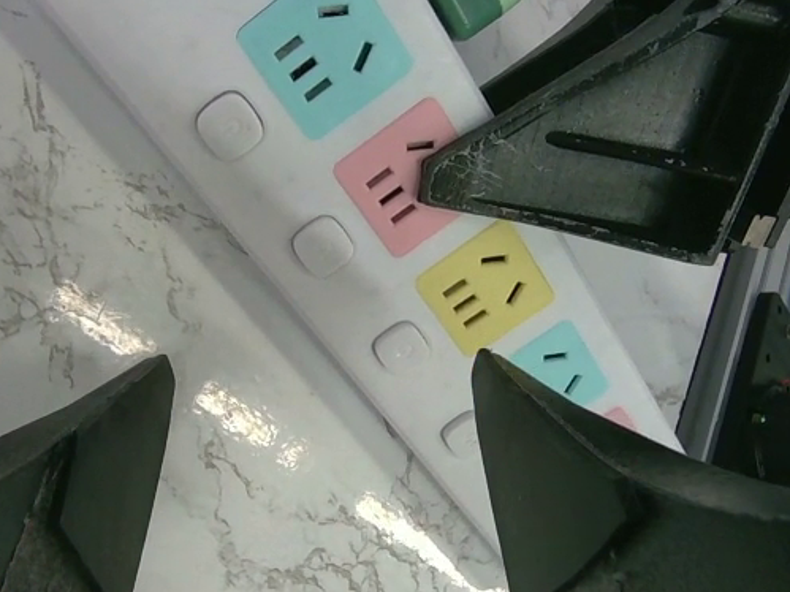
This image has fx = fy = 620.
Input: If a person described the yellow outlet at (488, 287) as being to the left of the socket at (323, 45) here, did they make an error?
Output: yes
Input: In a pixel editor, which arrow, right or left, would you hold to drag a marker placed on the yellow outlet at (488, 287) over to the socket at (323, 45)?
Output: left
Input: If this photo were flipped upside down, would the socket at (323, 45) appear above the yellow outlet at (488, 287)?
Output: no
